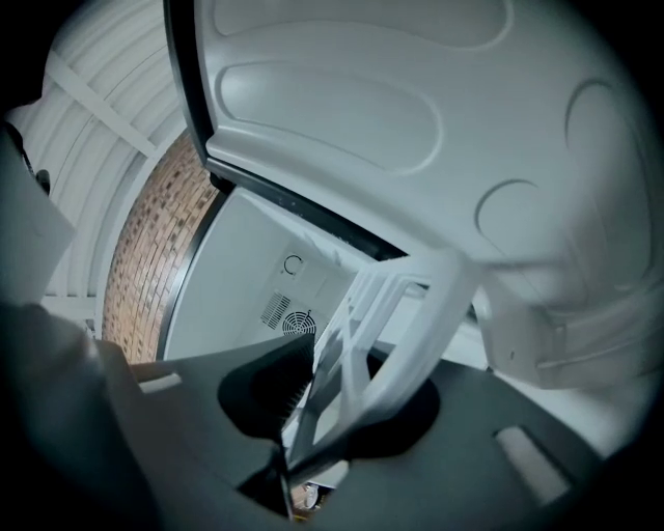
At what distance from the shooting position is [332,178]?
8.2 centimetres

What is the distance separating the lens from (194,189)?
1.900 ft

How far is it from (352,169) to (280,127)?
54mm

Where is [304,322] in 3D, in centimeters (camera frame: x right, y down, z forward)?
(-6.7, 14.6, 35.5)

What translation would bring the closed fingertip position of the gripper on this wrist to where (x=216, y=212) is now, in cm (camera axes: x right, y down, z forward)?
(-14.5, -11.7, 6.7)

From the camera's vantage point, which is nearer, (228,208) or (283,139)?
(283,139)

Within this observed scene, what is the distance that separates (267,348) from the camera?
6.6 cm

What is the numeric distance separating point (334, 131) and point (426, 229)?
0.073 meters

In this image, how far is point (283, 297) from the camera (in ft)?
1.210

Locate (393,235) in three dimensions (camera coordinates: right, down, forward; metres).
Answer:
(0.034, -0.014, 0.083)

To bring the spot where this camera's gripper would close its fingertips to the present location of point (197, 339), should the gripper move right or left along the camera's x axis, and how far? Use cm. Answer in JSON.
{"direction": "left", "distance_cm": 24.0}

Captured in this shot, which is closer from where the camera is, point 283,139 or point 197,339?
point 283,139

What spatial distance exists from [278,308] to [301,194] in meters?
0.338

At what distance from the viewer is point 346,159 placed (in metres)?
0.076

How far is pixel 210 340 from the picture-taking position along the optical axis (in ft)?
0.824

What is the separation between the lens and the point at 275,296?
1.214 feet

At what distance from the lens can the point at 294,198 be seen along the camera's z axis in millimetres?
105

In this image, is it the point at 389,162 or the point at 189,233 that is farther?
the point at 189,233

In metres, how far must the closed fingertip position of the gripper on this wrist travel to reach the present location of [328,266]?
0.266

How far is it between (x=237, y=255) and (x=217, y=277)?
0.154 ft

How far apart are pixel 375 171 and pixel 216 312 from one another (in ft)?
1.065

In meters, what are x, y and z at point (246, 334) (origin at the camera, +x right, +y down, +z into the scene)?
(-0.229, 0.197, 0.364)

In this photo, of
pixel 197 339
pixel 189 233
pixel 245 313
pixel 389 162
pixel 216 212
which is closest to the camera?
pixel 389 162

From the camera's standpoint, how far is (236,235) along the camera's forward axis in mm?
210

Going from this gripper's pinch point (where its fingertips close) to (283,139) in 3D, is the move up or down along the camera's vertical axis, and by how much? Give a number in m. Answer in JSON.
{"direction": "up", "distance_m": 0.128}

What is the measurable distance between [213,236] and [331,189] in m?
0.183

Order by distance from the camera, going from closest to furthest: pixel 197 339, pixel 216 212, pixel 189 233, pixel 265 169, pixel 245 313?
pixel 265 169
pixel 216 212
pixel 197 339
pixel 245 313
pixel 189 233
